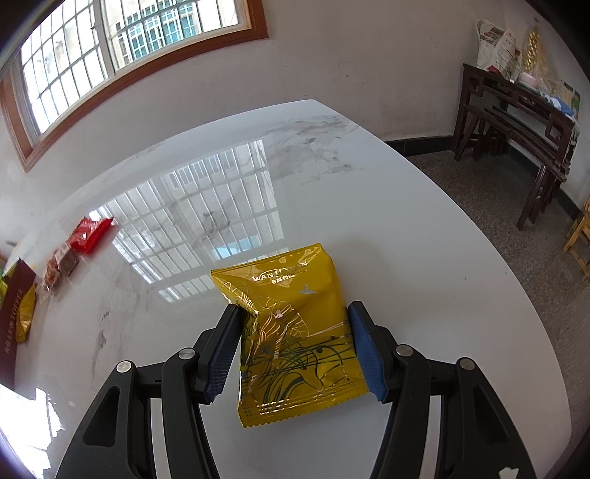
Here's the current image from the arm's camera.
Input: how far is it the surface at <426, 297> to the yellow foil packet at <295, 331>
Output: About 8.7 cm
Input: distance from camera to the surface at <275, 132>?
Output: About 31.5 cm
Input: What's the range from the camera to the yellow foil packet at <295, 331>?
Output: About 10.1 cm
Input: Tell me the distance from the viewpoint to the surface at <426, 297>.
Output: About 12.4 cm
Input: How far away does the surface at <192, 207> sit from the point where this was shot?
Output: About 21.4 cm
Input: Depth-wise, the surface at <208, 210> or the surface at <438, 151>: which comes first?
Output: The surface at <208, 210>
Input: is the surface at <218, 158> nearer to camera compared to the surface at <188, 231>
Output: No
